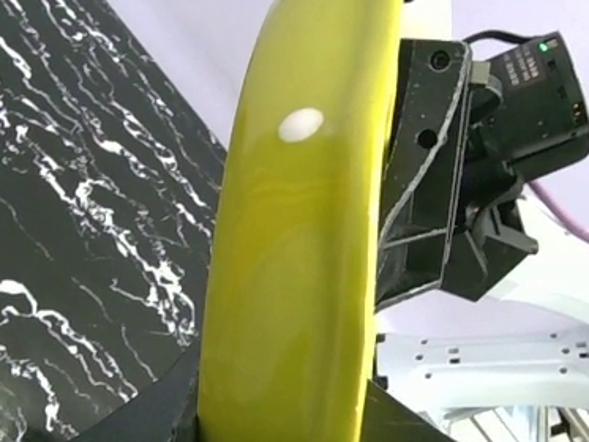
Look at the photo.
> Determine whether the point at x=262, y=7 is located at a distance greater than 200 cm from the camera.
no
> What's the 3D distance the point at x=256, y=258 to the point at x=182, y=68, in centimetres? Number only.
77.1
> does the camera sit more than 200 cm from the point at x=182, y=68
no
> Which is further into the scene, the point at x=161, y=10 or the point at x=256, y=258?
point at x=161, y=10
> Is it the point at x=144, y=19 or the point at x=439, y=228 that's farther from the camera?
point at x=144, y=19
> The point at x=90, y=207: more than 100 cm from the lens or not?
no
